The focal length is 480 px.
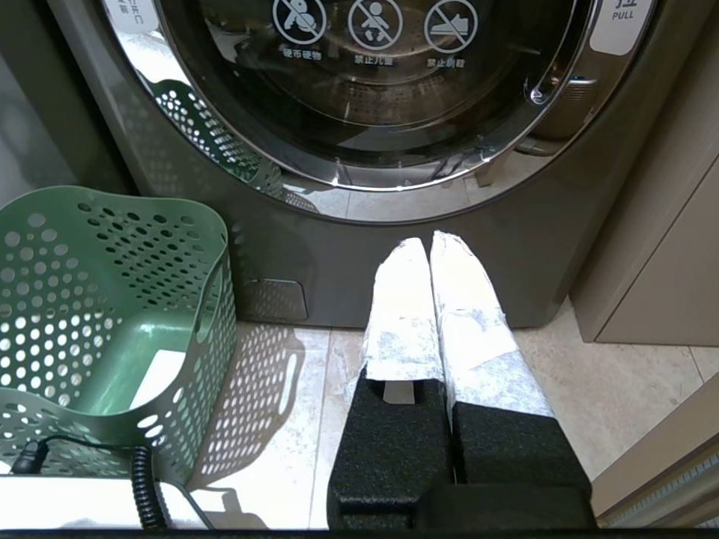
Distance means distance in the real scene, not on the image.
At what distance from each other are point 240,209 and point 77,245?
28.3 cm

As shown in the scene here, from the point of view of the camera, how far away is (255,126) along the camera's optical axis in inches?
22.20

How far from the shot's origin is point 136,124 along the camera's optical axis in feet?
1.956

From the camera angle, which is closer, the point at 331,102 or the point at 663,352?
the point at 331,102

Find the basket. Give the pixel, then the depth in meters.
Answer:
[72,321], 0.782 meters

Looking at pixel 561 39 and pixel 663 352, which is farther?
pixel 663 352

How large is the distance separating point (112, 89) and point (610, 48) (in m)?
0.534

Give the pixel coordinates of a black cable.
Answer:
(140, 487)

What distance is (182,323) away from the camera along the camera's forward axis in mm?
897

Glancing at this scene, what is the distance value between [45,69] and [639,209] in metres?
0.772

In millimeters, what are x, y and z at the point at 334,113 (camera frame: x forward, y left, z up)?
(550, 27, 176)

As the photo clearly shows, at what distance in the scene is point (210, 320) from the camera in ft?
2.189

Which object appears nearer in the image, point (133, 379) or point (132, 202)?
point (132, 202)

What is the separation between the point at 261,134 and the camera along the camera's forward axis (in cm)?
57.0

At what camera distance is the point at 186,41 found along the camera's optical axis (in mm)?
491

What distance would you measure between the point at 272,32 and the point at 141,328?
61.5cm

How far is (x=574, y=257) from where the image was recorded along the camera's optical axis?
28.46 inches

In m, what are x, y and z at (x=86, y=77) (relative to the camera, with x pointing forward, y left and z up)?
(0.570, 0.310, 0.219)

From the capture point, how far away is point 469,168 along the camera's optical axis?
577 millimetres
